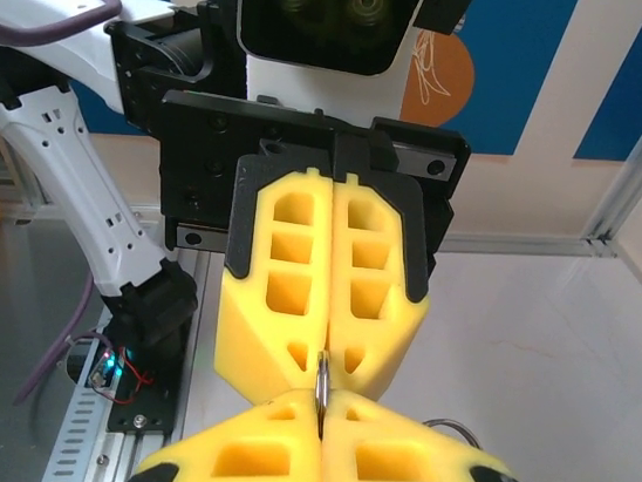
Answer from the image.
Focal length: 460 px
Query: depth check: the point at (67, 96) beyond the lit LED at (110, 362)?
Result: no
